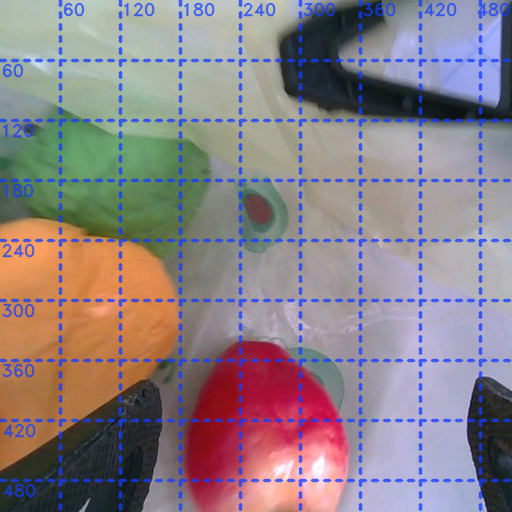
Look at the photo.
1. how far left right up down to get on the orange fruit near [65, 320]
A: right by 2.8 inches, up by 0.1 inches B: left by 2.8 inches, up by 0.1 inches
B
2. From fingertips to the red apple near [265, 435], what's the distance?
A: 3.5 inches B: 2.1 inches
B
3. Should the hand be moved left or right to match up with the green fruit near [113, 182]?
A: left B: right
A
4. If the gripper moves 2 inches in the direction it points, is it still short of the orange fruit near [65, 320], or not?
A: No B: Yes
A
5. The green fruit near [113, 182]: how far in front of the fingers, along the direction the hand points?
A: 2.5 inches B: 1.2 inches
A
